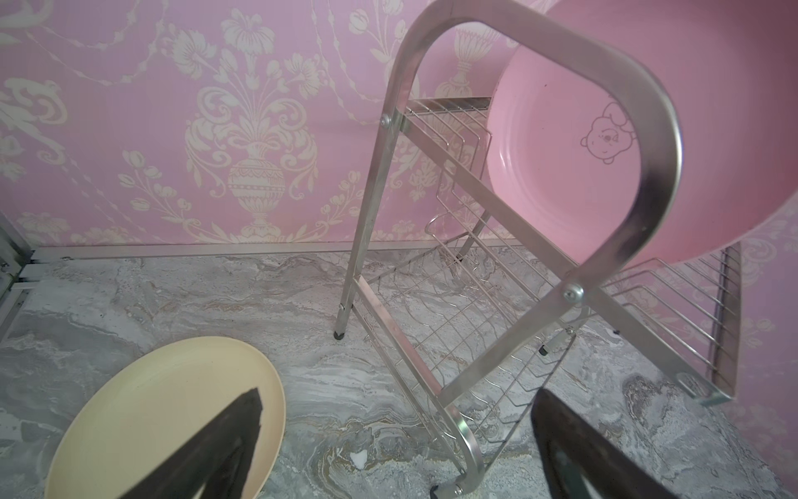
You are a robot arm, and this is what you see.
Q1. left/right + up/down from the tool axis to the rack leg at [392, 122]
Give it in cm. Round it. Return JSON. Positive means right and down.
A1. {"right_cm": 0, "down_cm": -7}

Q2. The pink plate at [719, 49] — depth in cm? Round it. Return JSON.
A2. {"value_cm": 19}

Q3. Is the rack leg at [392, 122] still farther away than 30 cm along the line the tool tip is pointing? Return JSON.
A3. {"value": false}

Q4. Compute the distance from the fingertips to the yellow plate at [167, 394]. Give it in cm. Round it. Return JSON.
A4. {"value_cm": 38}

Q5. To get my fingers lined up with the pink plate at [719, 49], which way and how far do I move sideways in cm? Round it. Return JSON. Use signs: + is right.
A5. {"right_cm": 22}

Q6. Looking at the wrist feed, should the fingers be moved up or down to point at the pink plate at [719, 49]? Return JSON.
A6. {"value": "up"}

